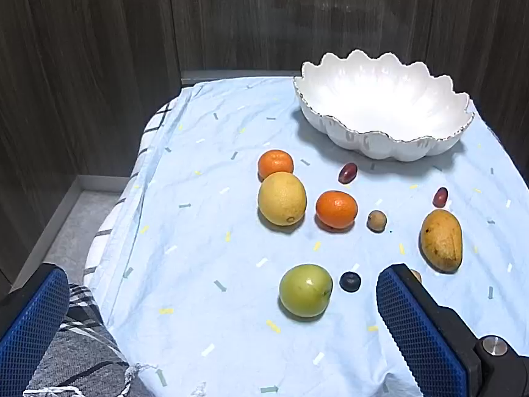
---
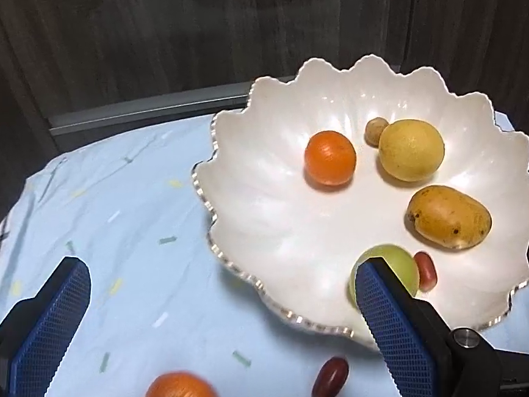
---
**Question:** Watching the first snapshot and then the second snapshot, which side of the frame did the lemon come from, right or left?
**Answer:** left

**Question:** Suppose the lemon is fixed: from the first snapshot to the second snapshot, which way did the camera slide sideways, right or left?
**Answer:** left

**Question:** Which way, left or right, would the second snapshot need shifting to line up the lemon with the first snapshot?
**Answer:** left

